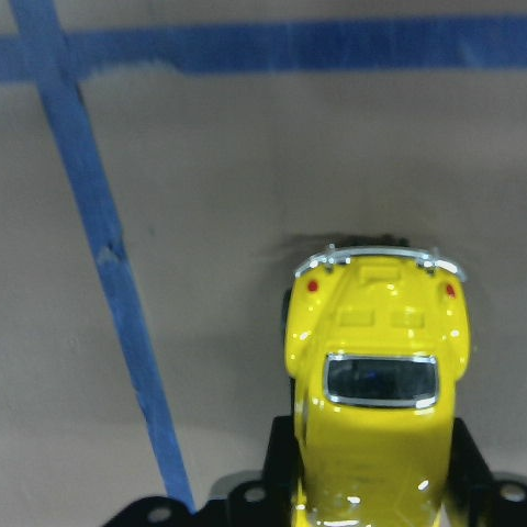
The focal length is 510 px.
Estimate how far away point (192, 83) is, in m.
0.120
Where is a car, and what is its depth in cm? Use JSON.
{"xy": [379, 328], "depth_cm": 12.3}
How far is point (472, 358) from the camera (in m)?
0.156
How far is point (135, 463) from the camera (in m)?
0.189
